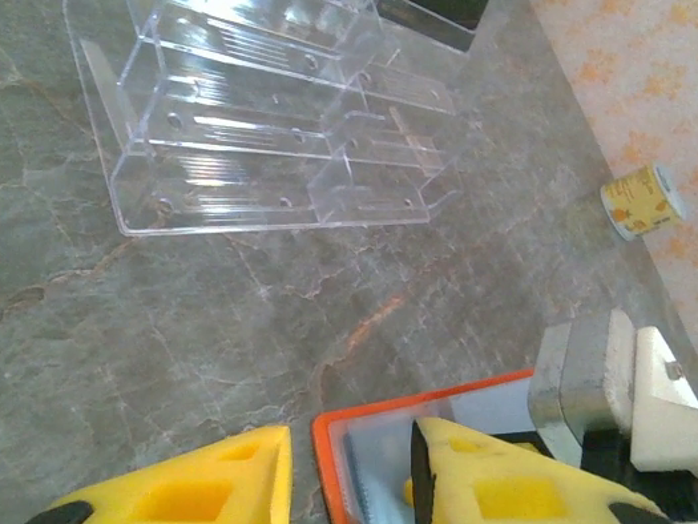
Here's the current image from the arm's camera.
**Question:** The surface at (617,93) vs the surface at (303,305): how much deeper into the scene is the first? (Unit: inches)
**Answer:** approximately 19.7 in

**Question:** What's the front-to-back distance from the surface at (68,108) to the surface at (625,212), relative to the camera? (Unit: inches)
**Answer:** approximately 16.0 in

**Question:** The surface at (589,232) is how far from the camera? (Unit: inches)
**Answer:** approximately 21.3 in

**Question:** What's the depth to the surface at (271,314)? (Unit: inches)
**Answer:** approximately 8.7 in

**Question:** Report the depth value at the surface at (559,166). (Unit: inches)
**Answer:** approximately 21.8 in

**Question:** what's the real distance the surface at (271,314) to the surface at (303,305)
(Unit: inches)
**Answer:** approximately 0.8 in

**Question:** In three-dimensional space, how far apart are the surface at (589,232) and the surface at (617,93)? (Unit: inches)
**Answer:** approximately 12.3 in

